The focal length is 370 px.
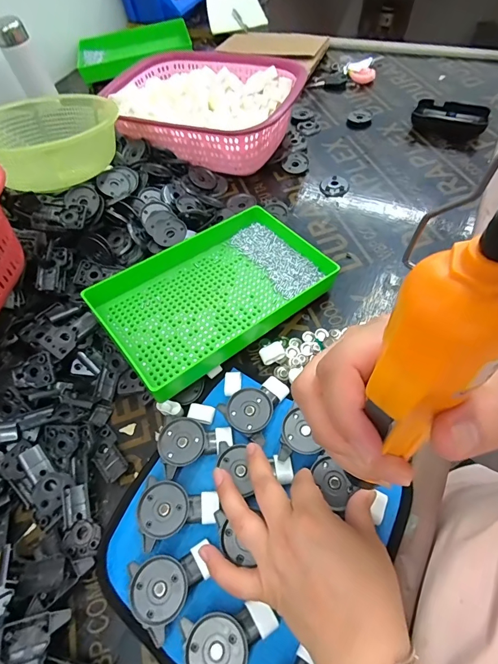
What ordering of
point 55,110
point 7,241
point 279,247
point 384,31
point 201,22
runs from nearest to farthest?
point 7,241 → point 279,247 → point 55,110 → point 201,22 → point 384,31

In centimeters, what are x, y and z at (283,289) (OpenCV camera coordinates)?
(4.0, -4.8, 42.3)

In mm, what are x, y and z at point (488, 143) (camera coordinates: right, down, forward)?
(363, -286, 557)

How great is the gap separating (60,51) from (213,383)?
166.6 cm

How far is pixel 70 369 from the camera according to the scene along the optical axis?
0.391 metres

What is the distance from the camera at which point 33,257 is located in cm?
41.2

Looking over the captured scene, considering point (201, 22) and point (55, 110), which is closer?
point (55, 110)

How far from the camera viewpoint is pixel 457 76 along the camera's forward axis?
0.659 meters

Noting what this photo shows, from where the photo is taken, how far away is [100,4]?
1.209 m

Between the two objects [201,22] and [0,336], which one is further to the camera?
[201,22]

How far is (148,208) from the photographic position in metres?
0.486

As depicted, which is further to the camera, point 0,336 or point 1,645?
point 0,336

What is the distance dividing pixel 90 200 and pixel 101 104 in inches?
6.17

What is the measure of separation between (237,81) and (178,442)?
23.52 inches

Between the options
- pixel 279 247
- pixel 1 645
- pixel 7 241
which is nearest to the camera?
pixel 1 645

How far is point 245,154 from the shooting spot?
0.526 metres

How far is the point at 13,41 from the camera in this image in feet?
2.152

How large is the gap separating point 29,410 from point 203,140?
0.412m

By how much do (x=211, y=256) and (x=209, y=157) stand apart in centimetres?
18.8

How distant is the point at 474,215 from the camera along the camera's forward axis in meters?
0.481

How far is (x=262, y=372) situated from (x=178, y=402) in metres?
0.092

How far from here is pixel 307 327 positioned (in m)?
0.418

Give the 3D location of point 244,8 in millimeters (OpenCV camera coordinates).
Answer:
(-10, -788, 896)
